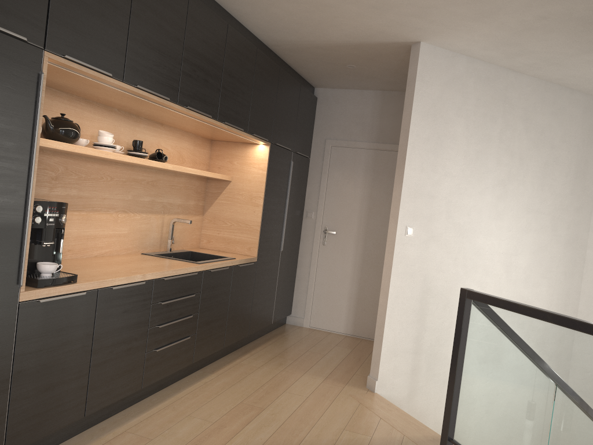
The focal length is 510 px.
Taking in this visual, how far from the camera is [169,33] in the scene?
3.02 meters

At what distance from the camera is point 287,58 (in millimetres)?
4743

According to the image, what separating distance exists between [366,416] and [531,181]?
253 cm

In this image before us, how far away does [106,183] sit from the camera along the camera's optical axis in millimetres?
3542

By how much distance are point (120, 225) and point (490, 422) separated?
8.96ft

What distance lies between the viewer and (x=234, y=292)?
4.32 m

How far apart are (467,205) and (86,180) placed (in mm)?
2905

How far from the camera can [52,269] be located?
2.47 metres

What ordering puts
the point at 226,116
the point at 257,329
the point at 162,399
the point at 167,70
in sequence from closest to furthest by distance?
the point at 167,70, the point at 162,399, the point at 226,116, the point at 257,329

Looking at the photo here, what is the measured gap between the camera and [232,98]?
12.7 feet

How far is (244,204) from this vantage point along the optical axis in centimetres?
473

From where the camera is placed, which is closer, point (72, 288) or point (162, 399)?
point (72, 288)

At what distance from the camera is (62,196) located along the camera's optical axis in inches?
125

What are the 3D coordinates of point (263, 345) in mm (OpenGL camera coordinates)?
(-317, -1170, -4883)

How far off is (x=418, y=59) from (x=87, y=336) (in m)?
2.96

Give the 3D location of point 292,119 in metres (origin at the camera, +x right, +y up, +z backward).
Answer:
(-0.04, 1.03, -5.12)

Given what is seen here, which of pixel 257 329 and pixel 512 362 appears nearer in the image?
pixel 512 362

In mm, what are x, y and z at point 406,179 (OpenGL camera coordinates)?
(841, 329, -3917)

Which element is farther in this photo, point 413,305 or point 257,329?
point 257,329

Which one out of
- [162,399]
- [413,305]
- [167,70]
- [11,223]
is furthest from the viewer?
[413,305]

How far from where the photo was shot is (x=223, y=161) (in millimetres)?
4805

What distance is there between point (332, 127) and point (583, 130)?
2470mm

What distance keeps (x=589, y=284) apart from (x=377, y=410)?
268cm
